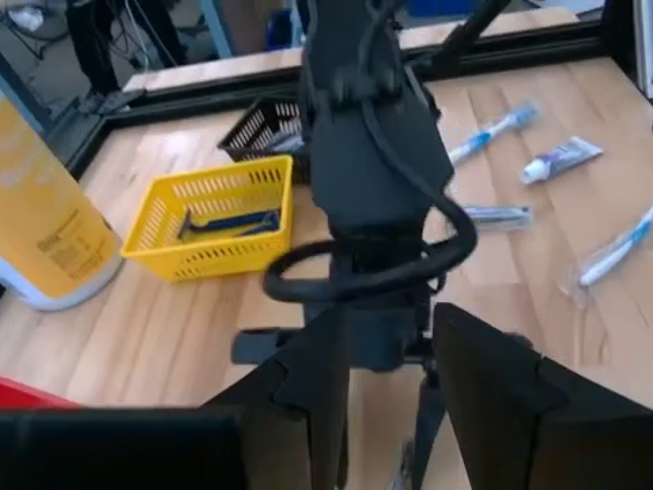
In camera coordinates, the spot at pixel (463,279) has a depth of fifteen inches.
Between the spot at pixel (129,94) and the black bin at (261,129), the object deeper in the scene is the spot at pixel (129,94).
The depth of the spot at pixel (252,59) is thirty inches.
The spot at pixel (489,462) appears at a camera distance of three inches.
